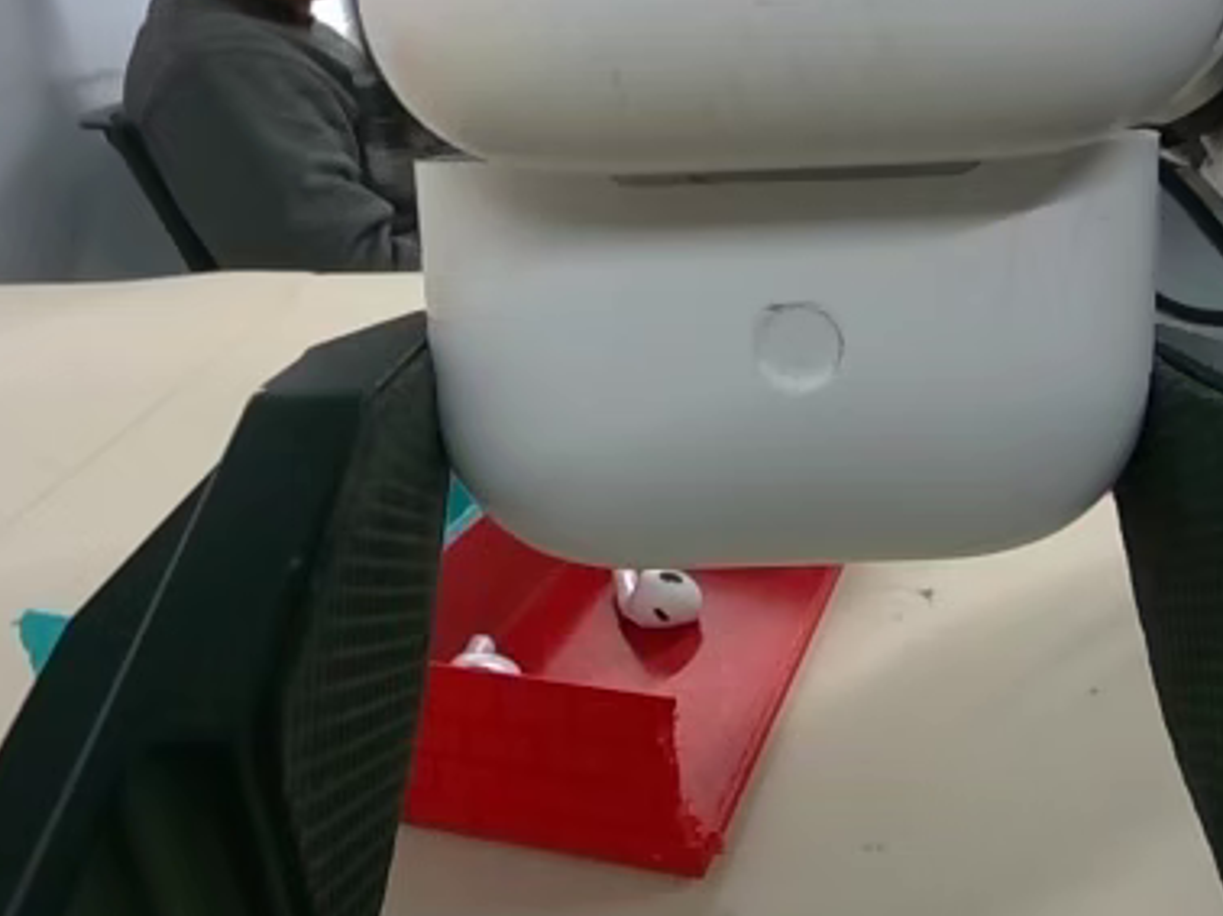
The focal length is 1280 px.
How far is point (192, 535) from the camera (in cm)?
6.8
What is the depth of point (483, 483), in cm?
9.0
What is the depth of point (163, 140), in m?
0.923
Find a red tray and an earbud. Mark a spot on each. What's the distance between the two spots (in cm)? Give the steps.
Red tray: pixel (619, 749), depth ≈ 22.9 cm
Earbud: pixel (655, 597), depth ≈ 31.7 cm
Gap across the image ≈ 0.7 cm
Depth gap = 31.7 − 22.9 = 8.8 cm
Distance = √(gap across the image² + depth gap²) = √(0.7² + 8.8²) = 8.8 cm
